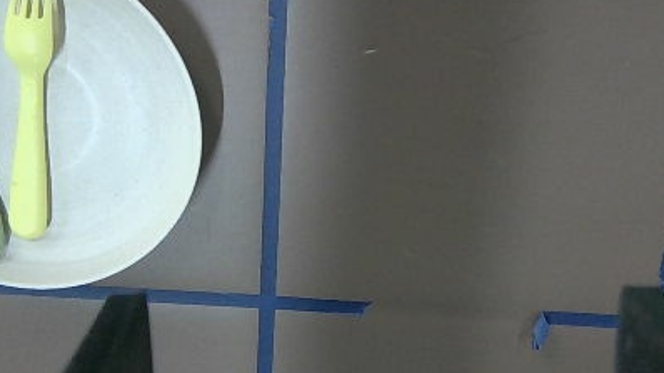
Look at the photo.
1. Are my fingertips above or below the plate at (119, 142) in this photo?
The fingertips appear below the plate at (119, 142) in the photo.
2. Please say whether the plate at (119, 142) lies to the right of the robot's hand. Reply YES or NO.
NO
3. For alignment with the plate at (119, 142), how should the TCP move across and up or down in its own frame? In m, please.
It's 0.136 m to the left and 0.033 m down.
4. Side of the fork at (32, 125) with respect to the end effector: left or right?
Left for the fork at (32, 125).
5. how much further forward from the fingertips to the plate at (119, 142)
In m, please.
Roughly 0.284 m ahead of the tips.
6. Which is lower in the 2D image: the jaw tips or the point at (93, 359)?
The point at (93, 359) is lower in the 2D image.
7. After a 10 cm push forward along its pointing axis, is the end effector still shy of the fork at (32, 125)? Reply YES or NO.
YES
